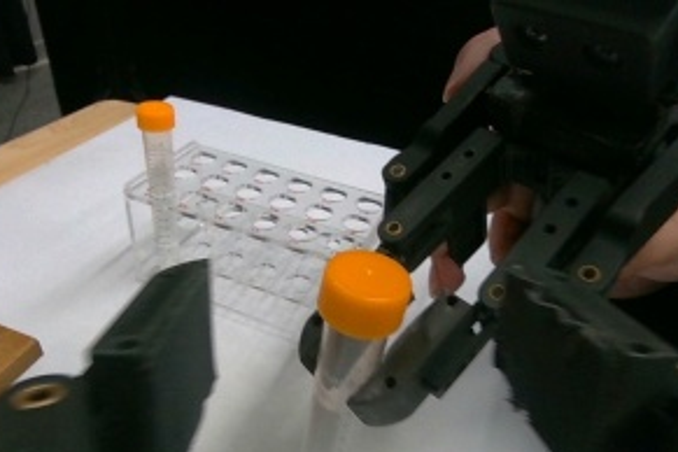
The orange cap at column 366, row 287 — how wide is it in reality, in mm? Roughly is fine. 19 millimeters
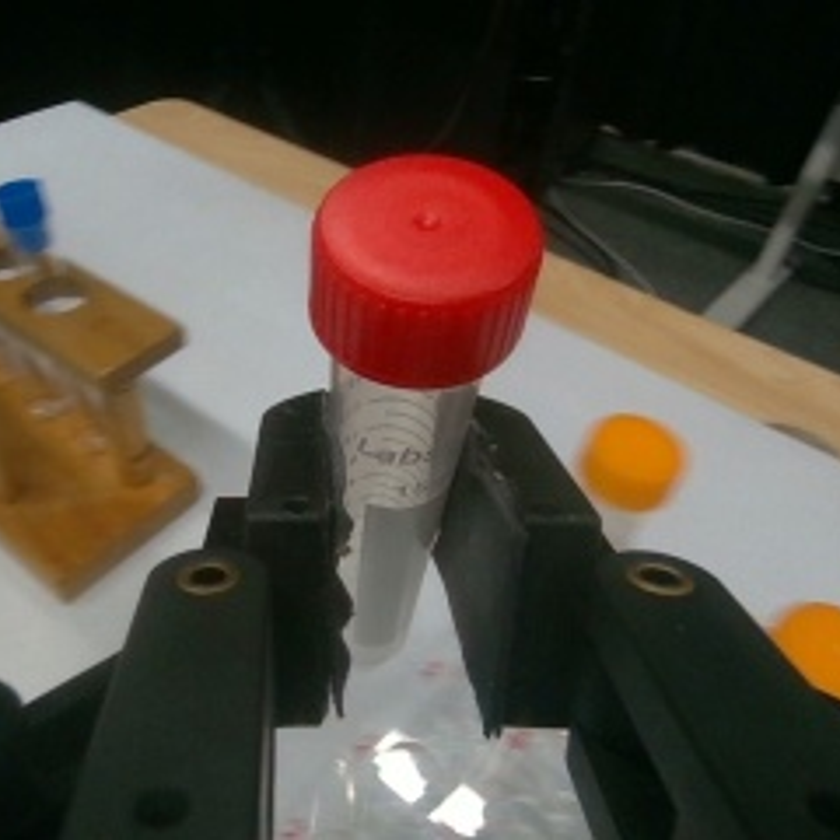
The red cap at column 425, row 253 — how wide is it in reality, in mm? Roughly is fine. 18 millimeters
